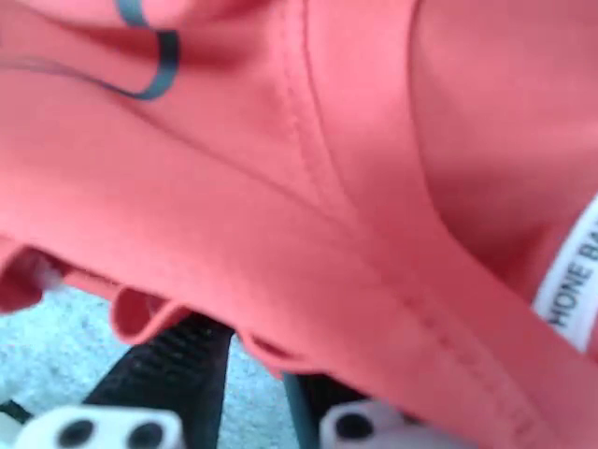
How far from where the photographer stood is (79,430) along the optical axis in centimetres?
7.2

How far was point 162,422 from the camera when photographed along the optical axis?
0.237 feet
